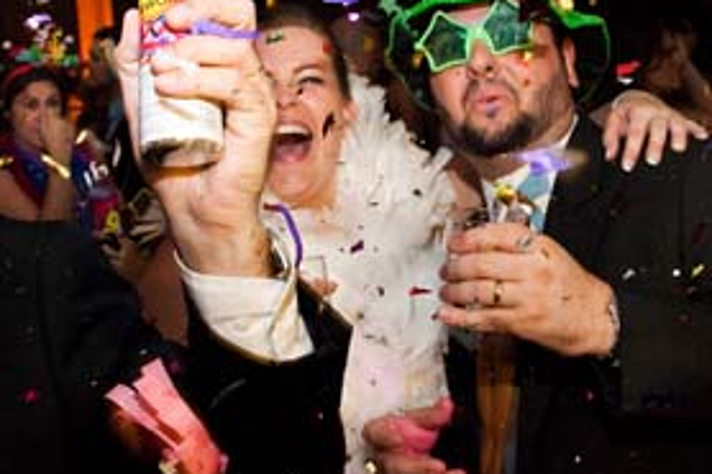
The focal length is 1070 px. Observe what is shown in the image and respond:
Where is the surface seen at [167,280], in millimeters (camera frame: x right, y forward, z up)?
(-440, 2507, -99)

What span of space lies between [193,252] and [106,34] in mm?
3901

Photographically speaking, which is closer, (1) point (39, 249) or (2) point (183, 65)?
(2) point (183, 65)

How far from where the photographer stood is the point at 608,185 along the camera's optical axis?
1.85m

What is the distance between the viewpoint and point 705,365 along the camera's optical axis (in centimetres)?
148

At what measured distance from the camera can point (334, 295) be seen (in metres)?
2.31

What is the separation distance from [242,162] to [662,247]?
2.71 ft

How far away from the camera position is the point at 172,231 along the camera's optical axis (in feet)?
4.08

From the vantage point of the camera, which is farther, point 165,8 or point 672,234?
point 672,234

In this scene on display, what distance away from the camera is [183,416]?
1359 millimetres

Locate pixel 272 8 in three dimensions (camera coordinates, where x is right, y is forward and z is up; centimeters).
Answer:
(-21, 267, 58)

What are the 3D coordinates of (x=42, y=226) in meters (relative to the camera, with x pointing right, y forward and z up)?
(-0.47, 1.60, 0.02)

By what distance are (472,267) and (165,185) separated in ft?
1.38

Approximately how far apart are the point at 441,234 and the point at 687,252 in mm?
797

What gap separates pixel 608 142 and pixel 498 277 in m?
0.62

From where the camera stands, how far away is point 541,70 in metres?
2.08

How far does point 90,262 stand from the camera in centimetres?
158

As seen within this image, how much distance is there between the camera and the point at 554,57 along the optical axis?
2.13m

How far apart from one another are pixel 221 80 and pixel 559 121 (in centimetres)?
112

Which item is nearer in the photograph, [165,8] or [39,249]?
[165,8]

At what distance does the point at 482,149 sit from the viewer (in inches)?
81.4
